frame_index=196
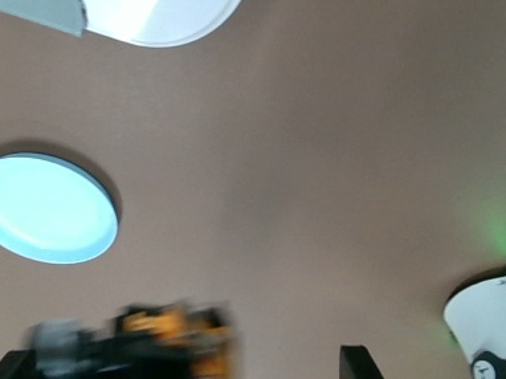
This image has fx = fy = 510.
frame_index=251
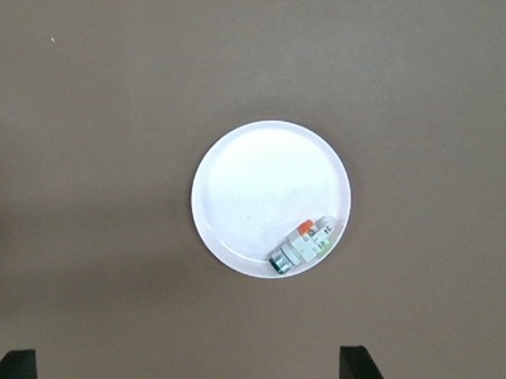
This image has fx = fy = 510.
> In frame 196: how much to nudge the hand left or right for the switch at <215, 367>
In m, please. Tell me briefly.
Looks like 0.008 meters to the right.
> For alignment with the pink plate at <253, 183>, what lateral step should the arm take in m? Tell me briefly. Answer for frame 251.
About 0.051 meters to the right, I think.
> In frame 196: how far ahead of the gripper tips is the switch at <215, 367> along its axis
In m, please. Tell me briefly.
Estimated 0.026 meters.
